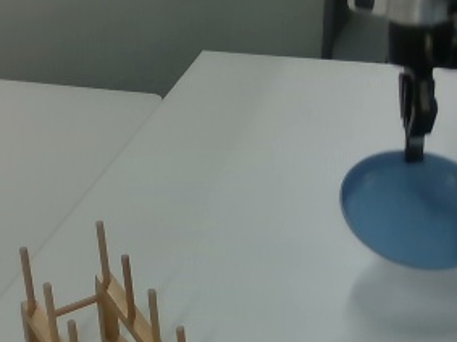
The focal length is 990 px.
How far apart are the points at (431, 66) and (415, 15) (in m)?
0.068
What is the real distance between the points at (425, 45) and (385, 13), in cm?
6.2
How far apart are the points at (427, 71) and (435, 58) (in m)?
0.017
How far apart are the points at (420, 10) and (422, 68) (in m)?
0.071
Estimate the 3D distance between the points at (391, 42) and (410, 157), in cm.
15.3
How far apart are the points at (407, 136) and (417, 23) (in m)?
0.158
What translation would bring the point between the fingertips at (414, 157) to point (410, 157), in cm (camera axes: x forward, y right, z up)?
-1.2, -0.7, -0.2
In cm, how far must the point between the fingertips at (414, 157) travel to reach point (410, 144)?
2.5
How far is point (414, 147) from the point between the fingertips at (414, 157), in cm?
2.6
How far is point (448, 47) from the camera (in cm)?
116.1
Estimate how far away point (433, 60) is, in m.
1.158
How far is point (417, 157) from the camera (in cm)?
124.8
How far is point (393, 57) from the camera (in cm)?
117.9
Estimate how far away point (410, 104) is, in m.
1.206
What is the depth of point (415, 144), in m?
1.238
